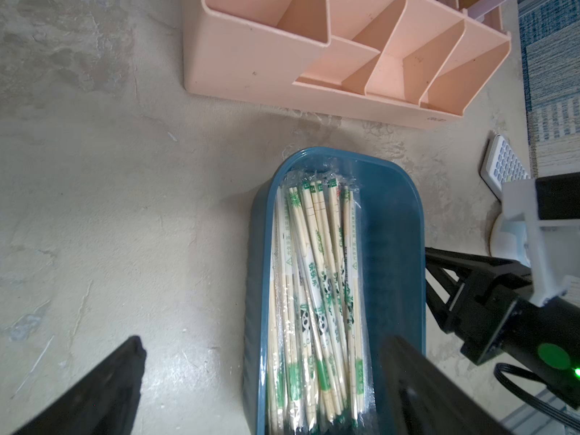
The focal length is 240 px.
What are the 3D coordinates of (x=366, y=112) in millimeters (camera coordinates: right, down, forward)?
(81, -107, 269)

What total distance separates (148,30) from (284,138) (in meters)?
0.143

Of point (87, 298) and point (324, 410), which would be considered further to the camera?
point (324, 410)

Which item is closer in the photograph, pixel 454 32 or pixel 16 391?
pixel 16 391

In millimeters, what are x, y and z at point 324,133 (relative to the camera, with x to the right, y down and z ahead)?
(36, -86, 269)

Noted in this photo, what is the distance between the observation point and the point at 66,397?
0.202ft

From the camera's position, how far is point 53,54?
0.519 ft

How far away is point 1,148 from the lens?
144mm

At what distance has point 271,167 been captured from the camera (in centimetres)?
23.7

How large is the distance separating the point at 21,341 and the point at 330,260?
239 mm

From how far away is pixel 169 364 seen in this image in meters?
0.189

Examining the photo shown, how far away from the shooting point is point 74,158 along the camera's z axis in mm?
163

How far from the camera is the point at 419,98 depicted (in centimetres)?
27.0

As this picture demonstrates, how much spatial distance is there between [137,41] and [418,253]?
0.293m

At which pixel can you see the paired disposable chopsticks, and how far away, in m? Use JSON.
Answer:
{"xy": [318, 286], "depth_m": 0.233}

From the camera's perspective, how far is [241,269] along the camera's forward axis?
0.219 meters

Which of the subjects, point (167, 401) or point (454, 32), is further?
point (454, 32)

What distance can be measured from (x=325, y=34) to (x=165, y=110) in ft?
0.442
